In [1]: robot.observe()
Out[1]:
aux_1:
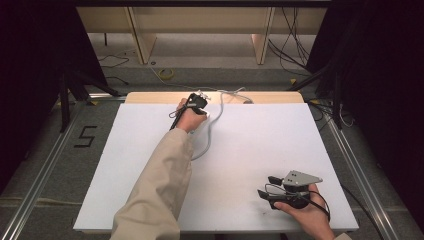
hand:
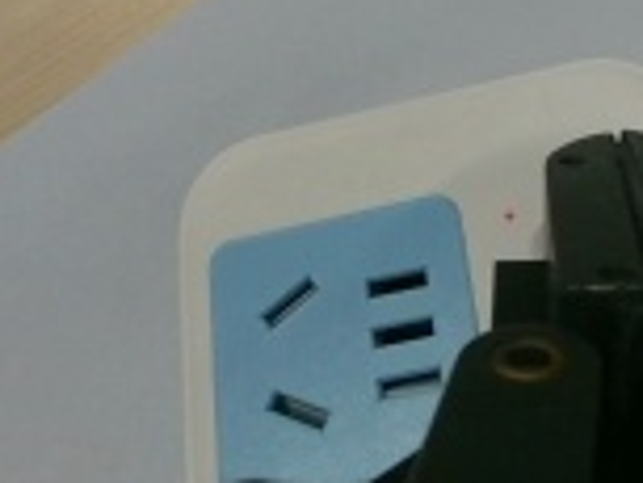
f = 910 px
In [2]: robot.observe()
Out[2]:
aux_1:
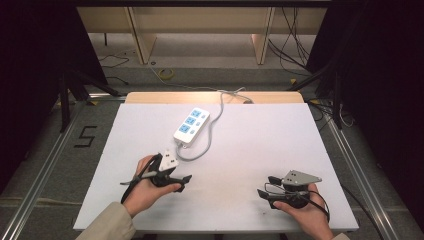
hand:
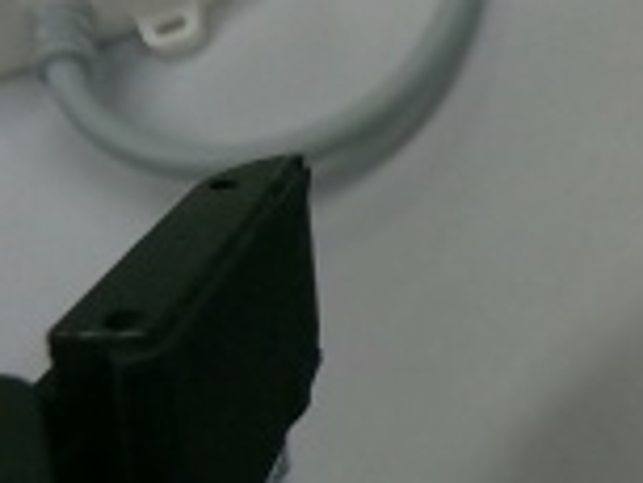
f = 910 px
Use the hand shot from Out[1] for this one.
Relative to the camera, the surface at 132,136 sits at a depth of 177 millimetres.
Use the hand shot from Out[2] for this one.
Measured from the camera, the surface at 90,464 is 76 millimetres away.
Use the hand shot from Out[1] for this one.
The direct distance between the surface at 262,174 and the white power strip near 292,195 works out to 6 millimetres.
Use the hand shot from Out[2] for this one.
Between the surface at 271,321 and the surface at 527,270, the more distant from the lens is the surface at 527,270.
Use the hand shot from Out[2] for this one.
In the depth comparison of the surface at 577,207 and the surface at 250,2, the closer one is the surface at 577,207.
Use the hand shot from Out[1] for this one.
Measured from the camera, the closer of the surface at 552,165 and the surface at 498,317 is the surface at 498,317.
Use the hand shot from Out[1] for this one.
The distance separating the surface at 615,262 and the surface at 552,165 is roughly 37 millimetres.
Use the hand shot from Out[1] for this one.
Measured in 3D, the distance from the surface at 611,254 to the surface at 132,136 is 117 millimetres.
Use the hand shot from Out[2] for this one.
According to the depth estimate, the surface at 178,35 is 205 millimetres from the camera.
